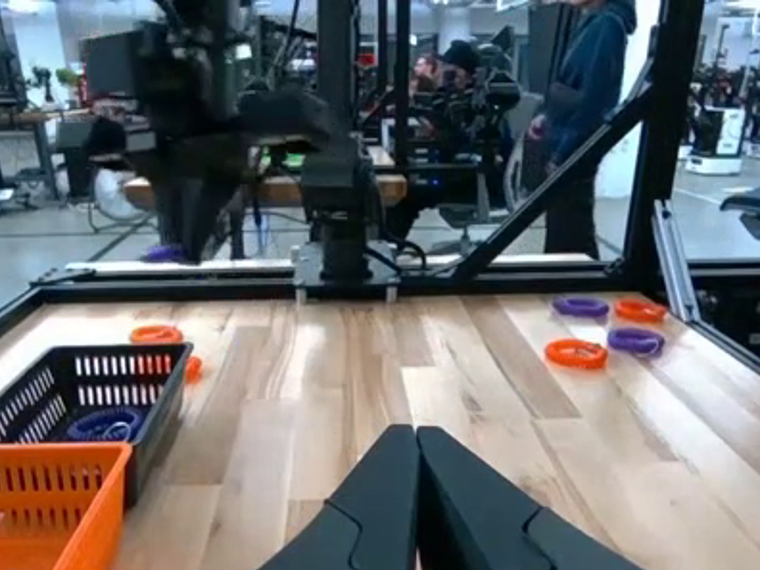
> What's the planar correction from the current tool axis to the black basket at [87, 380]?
Left by 233 millimetres and down by 133 millimetres
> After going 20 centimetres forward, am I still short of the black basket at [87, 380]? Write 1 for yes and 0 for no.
1
